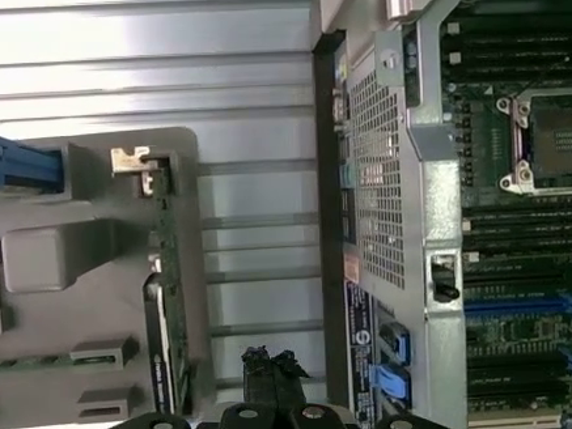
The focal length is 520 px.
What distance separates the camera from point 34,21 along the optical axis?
35.9cm

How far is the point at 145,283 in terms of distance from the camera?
0.303 m

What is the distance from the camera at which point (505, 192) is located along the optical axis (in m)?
0.377

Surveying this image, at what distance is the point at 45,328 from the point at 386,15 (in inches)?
11.97

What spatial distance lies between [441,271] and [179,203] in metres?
0.208

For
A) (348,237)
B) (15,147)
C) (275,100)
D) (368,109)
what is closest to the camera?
(15,147)

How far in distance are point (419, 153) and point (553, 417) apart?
0.865 feet

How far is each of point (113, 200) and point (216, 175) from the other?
7.6 cm

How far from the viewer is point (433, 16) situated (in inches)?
9.10

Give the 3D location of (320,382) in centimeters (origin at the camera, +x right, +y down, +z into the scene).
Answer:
(2.5, 12.5, 38.6)

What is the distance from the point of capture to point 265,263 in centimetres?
38.1

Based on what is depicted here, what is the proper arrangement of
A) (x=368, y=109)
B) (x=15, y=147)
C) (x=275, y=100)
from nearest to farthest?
(x=15, y=147) < (x=368, y=109) < (x=275, y=100)

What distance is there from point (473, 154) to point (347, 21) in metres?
0.135

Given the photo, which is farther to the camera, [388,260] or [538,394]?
[538,394]

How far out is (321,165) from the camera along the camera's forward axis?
364 mm

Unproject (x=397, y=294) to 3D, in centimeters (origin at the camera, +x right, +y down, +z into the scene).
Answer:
(5.4, 3.9, 25.6)

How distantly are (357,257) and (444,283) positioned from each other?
0.113m

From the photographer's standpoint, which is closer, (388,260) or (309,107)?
(388,260)

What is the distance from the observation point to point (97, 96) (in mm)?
365

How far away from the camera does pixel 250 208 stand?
1.243 feet

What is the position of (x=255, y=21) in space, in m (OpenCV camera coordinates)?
(-0.022, -0.141, 0.374)

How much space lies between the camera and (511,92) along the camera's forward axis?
37.5cm

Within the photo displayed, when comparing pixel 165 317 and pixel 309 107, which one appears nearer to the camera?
pixel 165 317
